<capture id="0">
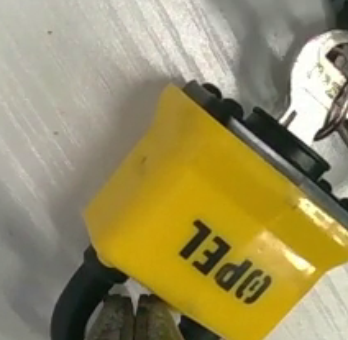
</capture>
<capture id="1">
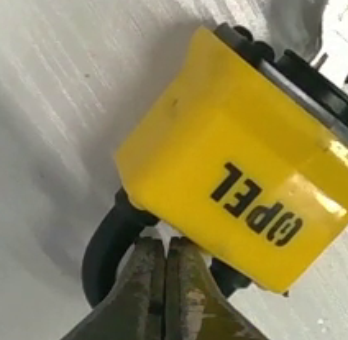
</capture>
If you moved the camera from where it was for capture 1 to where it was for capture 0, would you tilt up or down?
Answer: up
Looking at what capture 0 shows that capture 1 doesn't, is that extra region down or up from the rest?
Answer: up
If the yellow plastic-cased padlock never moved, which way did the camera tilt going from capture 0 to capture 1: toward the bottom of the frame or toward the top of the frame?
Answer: toward the bottom of the frame
